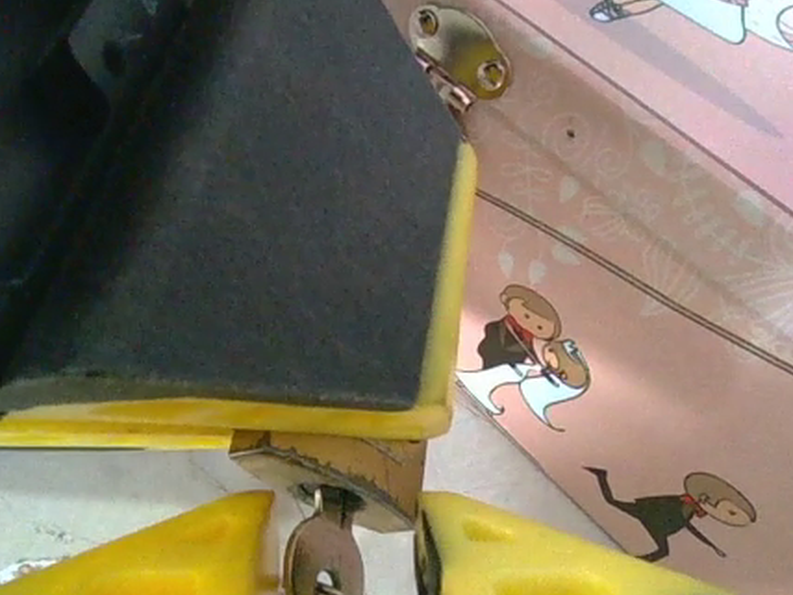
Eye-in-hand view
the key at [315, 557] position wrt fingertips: Left 4 mm / down 2 mm / back 3 mm.
